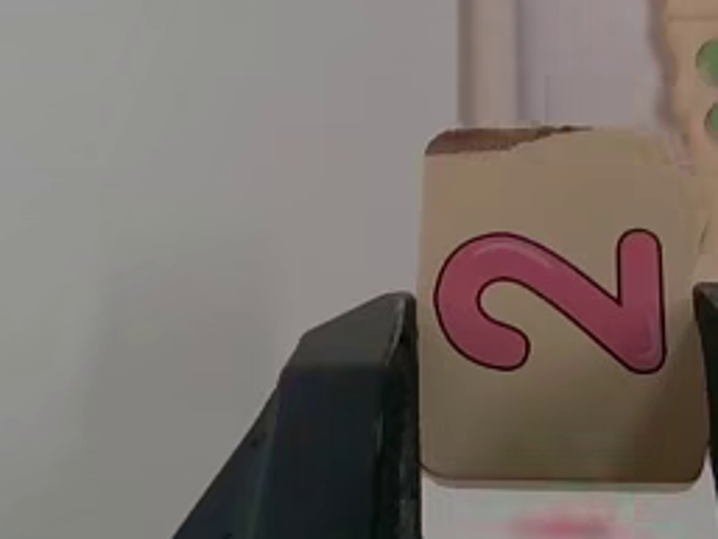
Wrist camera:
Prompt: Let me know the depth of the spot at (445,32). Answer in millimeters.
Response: 218 mm

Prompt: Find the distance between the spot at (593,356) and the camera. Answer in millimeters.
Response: 99 mm

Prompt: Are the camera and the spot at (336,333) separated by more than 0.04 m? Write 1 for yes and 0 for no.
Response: 1

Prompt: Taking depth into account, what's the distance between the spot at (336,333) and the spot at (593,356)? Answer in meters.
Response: 0.024 m

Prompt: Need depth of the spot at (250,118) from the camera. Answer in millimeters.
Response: 213 mm

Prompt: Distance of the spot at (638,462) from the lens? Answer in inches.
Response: 3.8 in

